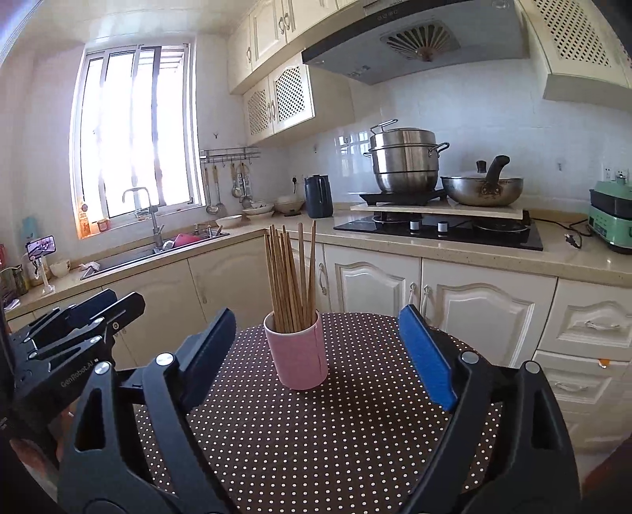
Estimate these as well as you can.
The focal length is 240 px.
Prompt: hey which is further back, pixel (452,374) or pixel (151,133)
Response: pixel (151,133)

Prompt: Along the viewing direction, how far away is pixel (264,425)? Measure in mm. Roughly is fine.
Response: 257 mm

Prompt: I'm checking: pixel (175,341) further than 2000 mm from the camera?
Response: no

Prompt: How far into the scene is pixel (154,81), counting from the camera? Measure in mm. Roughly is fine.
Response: 1164 mm

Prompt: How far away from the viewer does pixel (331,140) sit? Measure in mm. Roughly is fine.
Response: 1522 mm

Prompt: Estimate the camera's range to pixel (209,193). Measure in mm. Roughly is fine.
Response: 1544 mm

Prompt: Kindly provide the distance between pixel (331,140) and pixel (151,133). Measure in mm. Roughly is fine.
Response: 1269 mm

